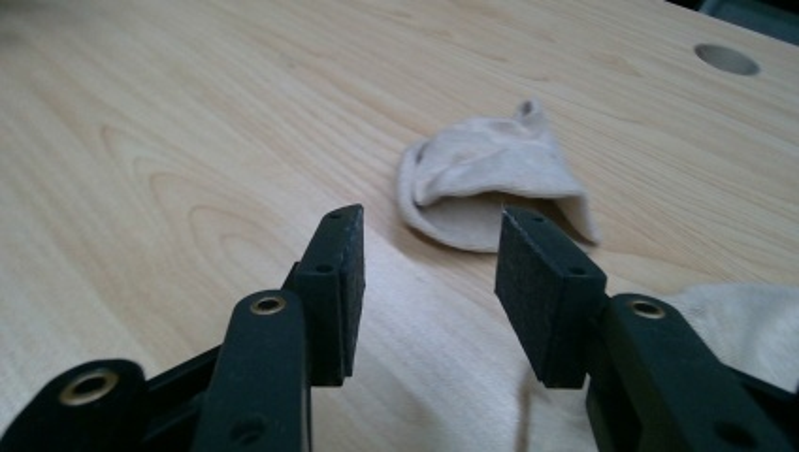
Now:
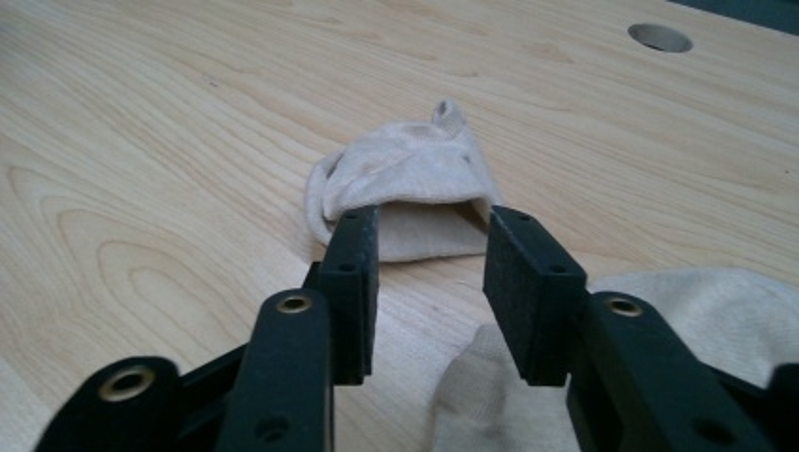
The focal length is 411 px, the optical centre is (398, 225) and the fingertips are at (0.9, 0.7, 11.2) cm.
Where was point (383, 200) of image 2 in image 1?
[482, 189]
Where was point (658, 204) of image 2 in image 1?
[734, 221]
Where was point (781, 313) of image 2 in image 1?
out of view
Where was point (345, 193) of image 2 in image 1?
[441, 179]
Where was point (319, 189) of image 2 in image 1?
[410, 174]
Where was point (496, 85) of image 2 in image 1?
[567, 91]
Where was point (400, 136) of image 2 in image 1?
[485, 131]
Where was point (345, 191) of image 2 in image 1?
[441, 177]
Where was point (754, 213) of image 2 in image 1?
out of view
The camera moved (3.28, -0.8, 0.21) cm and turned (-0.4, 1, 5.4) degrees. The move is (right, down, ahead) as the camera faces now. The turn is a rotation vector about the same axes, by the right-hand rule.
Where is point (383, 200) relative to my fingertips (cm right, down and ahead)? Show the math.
Match in image 1: (482, 189)
Lens distortion: small
Without the rotation = (482, 189) rotated by (0.4, -1, -5.4) degrees = (471, 179)
Parallax in x = 471 - 383 = 88 px
Pixels from centre = 471 - 398 = 73 px
Depth = (focal length × move right - pixels from centre × move ahead) / parallax = (411 × 3.28 - 73 × 0.21) / 88 = (1348.08 - 15.33) / 88 = 1332.75 / 88 = 15.1 cm
Right of the camera = (x - centre x) × depth / focal length = (383 - 398) × 15.1 / 411 = -0.6 cm
Down from the camera = (y - centre y) × depth / focal length = (200 - 225) × 15.1 / 411 = -0.9 cm
Offset = (right, down, depth) - fingertips = (-0.6, -0.9, 15.1) - (0.9, 0.7, 11.2) = (-1.5, -1.6, 3.9) cm
Between the fingers? no
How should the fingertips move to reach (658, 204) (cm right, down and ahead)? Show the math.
Match in image 1: (734, 221)
Lens distortion: small
Without the rotation = (734, 221) rotated by (0.4, -1, -5.4) degrees = (720, 187)
Parallax in x = 720 - 658 = 62 px
Pixels from centre = 720 - 398 = 322 px
Depth = (focal length × move right - pixels from centre × move ahead) / parallax = (411 × 3.28 - 322 × 0.21) / 62 = (1348.08 - 67.62) / 62 = 1280.46 / 62 = 20.7 cm
Right of the camera = (x - centre x) × depth / focal length = (658 - 398) × 20.7 / 411 = 13.1 cm
Down from the camera = (y - centre y) × depth / focal length = (204 - 225) × 20.7 / 411 = -1.1 cm
Offset = (right, down, depth) - fingertips = (13.1, -1.1, 20.7) - (0.9, 0.7, 11.2) = (12.2, -1.8, 9.5) cm
Between the fingers? no
